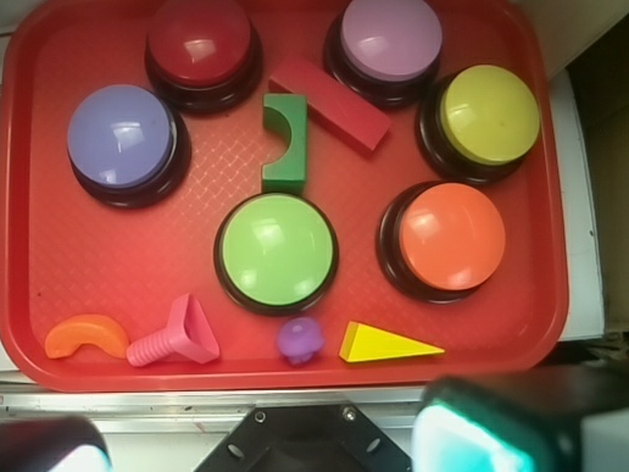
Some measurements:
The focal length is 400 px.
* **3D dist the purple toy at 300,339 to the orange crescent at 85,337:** 5.7 in
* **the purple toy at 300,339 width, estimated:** 1.2 in
